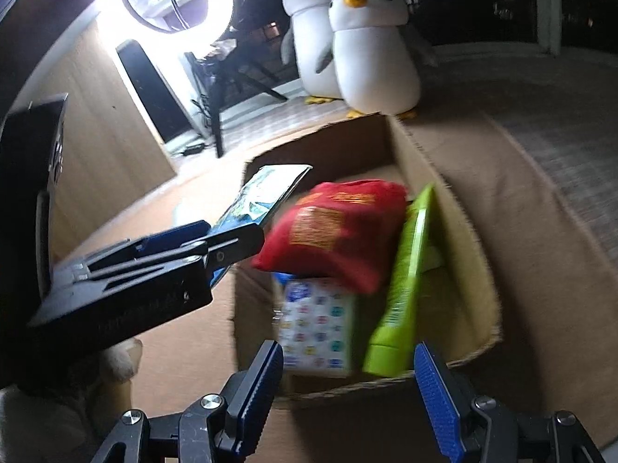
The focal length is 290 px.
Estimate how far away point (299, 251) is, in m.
0.21
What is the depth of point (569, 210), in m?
0.23
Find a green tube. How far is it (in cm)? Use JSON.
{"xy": [391, 343], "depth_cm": 17.8}
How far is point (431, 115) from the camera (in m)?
0.36
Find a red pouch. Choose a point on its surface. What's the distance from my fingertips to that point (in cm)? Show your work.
Where the fingertips would meet: pixel (350, 351), depth ≈ 12.9 cm
Red pouch: pixel (342, 229), depth ≈ 21.6 cm
Forward = object depth - fingertip depth = 21.6 - 12.9 = 8.7 cm
Right of the fingertips ≈ -0.6 cm
Down from the fingertips ≈ -6.9 cm
Straight-line distance = √(forward² + right² + down²) = √(8.7² + (-0.6)² + (-6.9)²) = 11.1 cm
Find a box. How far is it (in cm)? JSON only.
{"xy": [458, 299], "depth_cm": 21.3}
